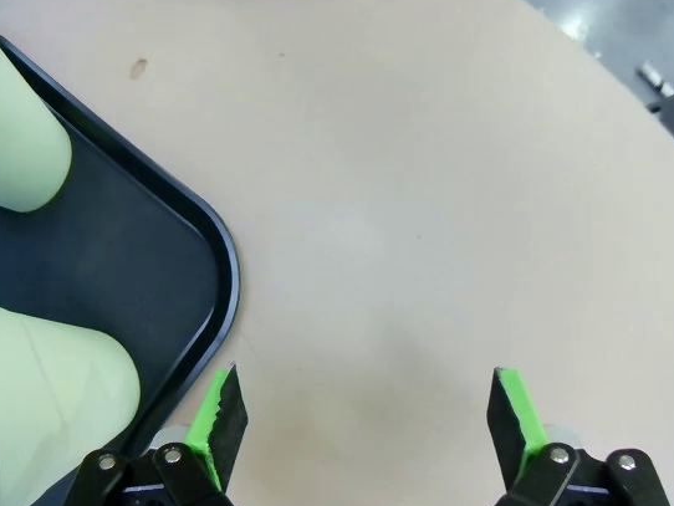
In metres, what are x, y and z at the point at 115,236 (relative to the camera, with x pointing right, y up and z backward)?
(-0.132, 0.010, -0.246)

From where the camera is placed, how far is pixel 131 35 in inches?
10.69

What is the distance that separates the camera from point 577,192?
28.1 centimetres

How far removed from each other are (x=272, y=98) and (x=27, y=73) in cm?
18.6

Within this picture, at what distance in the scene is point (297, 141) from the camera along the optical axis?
26.8 centimetres

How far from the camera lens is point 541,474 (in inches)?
3.35

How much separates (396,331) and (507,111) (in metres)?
0.169

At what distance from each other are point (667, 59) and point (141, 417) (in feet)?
7.006

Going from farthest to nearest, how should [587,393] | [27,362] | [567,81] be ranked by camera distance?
[567,81] → [587,393] → [27,362]

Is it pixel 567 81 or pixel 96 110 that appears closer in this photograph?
pixel 96 110

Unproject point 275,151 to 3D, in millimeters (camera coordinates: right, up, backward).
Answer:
(-37, 61, -266)

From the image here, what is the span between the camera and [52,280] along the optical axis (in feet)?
0.785

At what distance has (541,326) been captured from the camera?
0.865ft

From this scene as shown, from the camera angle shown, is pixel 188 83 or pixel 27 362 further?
pixel 188 83

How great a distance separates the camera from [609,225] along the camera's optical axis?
11.01 inches

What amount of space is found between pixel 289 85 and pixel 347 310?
0.478ft

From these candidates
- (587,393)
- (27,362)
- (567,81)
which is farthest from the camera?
(567,81)

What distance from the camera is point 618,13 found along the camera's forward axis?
1425mm

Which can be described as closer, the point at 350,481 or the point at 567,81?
the point at 350,481

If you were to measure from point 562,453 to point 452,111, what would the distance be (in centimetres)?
23.8

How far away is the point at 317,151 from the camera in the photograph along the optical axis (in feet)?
0.880

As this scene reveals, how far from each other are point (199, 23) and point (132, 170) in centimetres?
11.7

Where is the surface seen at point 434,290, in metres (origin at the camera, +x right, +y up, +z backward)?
(0.057, -0.022, -0.261)
